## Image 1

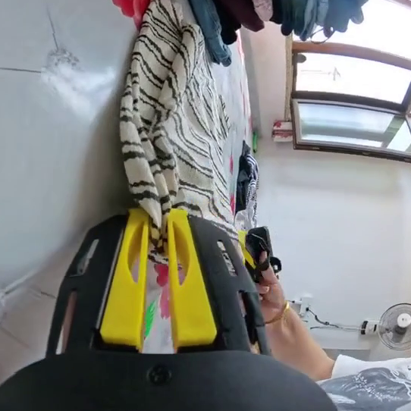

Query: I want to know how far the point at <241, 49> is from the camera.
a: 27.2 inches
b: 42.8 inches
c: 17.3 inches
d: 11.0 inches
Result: b
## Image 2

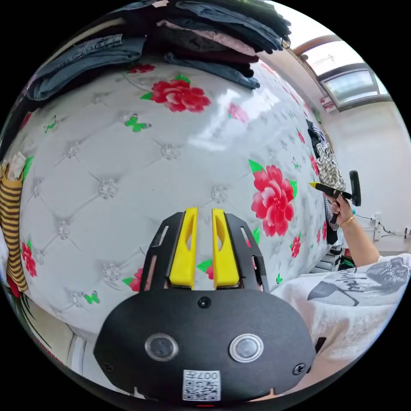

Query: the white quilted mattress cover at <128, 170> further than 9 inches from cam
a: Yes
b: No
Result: b
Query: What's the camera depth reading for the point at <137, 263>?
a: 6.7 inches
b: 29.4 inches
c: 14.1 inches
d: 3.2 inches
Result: a
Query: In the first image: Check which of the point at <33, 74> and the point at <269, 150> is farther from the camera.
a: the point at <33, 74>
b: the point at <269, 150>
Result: b
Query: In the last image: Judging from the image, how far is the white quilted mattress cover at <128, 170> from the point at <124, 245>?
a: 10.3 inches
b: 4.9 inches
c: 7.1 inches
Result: b
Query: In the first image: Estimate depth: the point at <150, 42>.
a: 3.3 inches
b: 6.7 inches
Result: b
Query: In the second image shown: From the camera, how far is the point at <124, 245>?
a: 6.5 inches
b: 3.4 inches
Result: a
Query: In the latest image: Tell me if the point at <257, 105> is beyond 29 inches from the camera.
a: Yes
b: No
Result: b
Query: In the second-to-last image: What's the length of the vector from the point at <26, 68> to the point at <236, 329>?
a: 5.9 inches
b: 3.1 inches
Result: a
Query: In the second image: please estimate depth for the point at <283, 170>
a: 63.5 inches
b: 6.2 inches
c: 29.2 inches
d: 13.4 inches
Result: d
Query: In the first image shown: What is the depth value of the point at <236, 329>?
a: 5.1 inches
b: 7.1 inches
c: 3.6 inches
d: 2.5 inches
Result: d
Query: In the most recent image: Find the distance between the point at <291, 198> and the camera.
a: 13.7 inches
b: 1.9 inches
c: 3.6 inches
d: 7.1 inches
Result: a
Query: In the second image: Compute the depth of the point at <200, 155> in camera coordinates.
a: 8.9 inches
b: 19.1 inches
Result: a
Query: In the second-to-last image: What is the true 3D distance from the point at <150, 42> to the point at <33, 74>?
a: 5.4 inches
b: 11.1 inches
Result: a
